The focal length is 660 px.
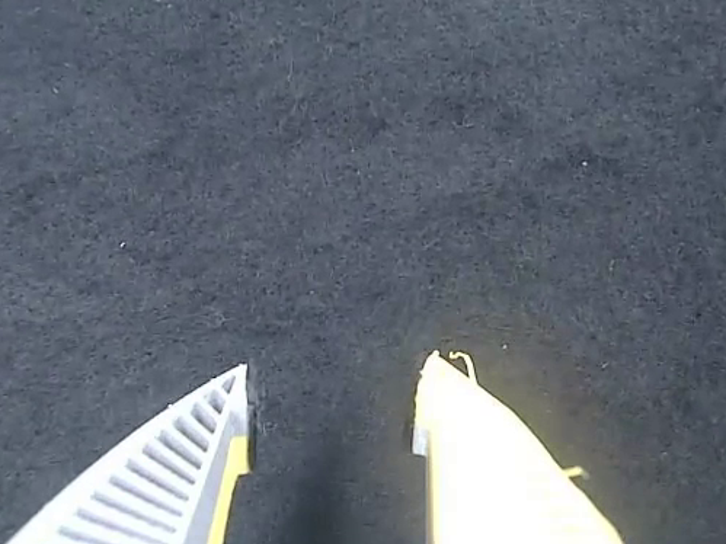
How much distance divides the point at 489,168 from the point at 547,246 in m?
0.026

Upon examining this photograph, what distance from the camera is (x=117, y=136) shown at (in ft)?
0.558

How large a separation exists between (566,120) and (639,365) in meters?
0.068

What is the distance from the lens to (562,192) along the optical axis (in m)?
0.182

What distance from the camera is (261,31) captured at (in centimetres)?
17.9

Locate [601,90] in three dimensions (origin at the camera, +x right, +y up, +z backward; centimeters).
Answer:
(6.6, 5.0, -18.8)

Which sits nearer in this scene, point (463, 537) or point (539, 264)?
point (463, 537)

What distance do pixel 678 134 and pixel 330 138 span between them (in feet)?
0.315

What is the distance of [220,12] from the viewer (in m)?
0.178

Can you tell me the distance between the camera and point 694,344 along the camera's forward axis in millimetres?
180

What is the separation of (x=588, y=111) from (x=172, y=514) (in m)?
0.152

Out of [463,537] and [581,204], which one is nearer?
[463,537]

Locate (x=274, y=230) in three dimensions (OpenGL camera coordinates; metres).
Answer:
(-0.023, 0.011, -0.171)

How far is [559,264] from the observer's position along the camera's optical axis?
17.9cm

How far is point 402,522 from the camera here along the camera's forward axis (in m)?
0.165

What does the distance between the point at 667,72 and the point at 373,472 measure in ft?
0.447

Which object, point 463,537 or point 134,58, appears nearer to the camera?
point 463,537

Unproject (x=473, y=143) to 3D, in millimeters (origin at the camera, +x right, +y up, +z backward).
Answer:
(30, 35, -181)

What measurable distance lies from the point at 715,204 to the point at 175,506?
0.163 metres

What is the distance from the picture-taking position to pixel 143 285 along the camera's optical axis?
0.543 feet

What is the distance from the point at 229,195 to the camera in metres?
0.171
